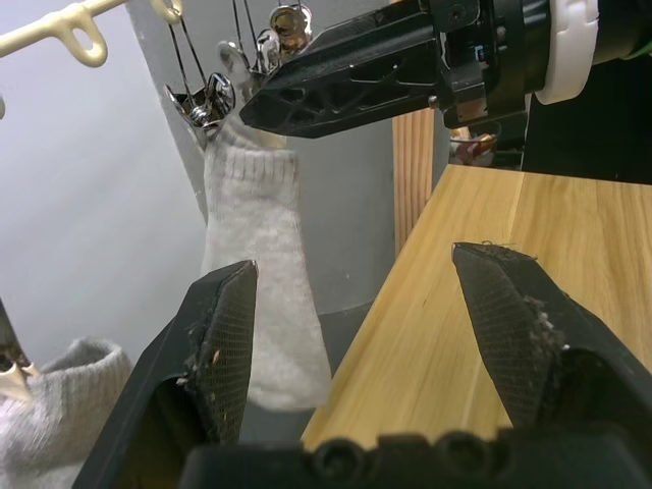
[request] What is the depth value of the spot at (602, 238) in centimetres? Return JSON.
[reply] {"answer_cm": 38.6}
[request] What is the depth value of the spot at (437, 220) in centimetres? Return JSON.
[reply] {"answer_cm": 44.4}
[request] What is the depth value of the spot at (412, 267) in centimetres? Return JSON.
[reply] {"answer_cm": 38.3}
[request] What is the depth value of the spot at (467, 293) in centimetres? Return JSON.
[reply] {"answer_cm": 10.3}
